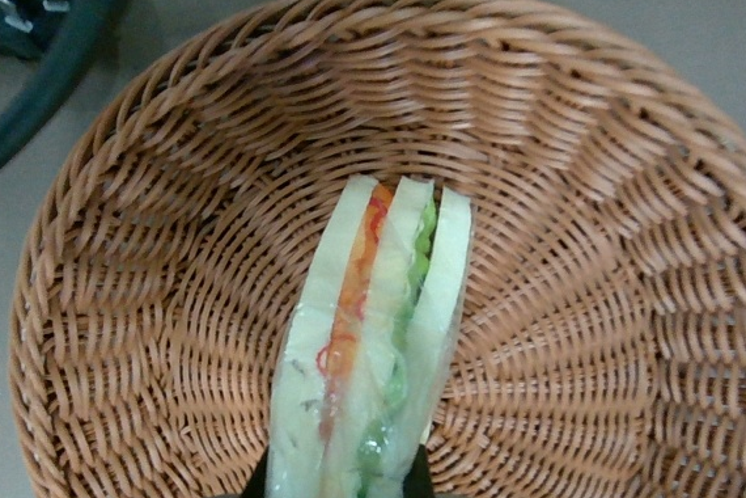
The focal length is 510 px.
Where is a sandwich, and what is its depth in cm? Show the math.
Position in the image: (374, 393)
Edges: (274, 380), (430, 419)
Apparent span = √((430 − 274)² + (419 − 380)²) = 161 px
Real span ≈ 4.7 cm
Distance from the camera = focal length × real span / apparent span = 510 × 4.7 / 161 = 14.9 cm
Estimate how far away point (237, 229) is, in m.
0.216
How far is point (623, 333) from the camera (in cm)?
20.7
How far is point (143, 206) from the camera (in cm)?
19.3
